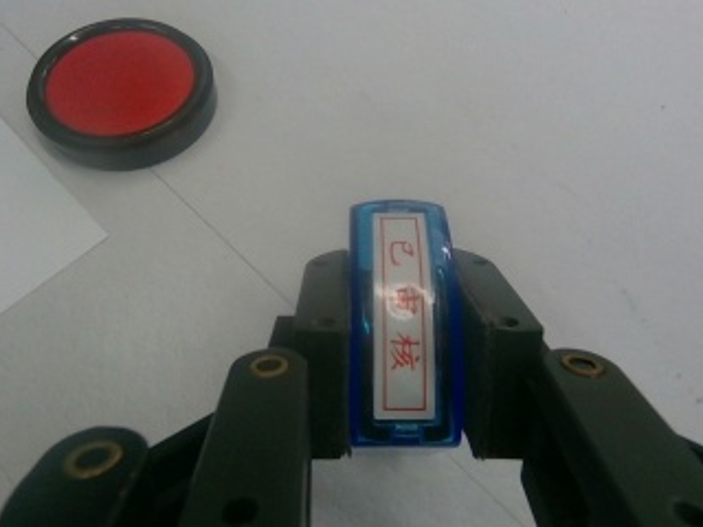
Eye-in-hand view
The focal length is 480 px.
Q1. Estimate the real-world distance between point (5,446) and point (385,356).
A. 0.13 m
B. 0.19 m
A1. A.

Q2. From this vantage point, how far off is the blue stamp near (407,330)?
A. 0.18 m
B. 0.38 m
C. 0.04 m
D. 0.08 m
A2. D.

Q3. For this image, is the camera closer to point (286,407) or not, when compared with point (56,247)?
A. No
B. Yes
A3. B.

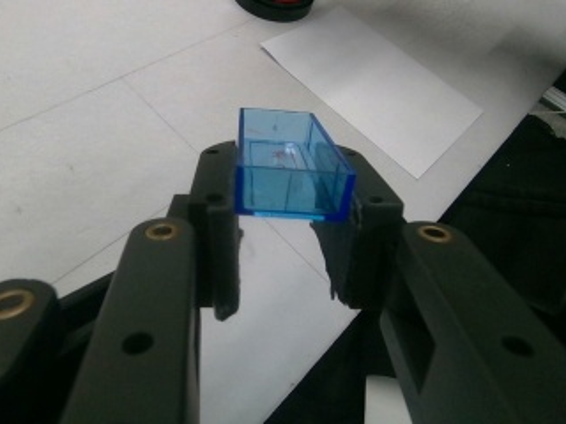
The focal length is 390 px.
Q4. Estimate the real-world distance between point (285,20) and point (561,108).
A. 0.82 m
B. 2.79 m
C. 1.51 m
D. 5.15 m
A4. C.

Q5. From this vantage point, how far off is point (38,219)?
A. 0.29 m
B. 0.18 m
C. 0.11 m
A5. B.

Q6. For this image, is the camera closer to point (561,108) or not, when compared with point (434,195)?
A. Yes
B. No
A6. B.

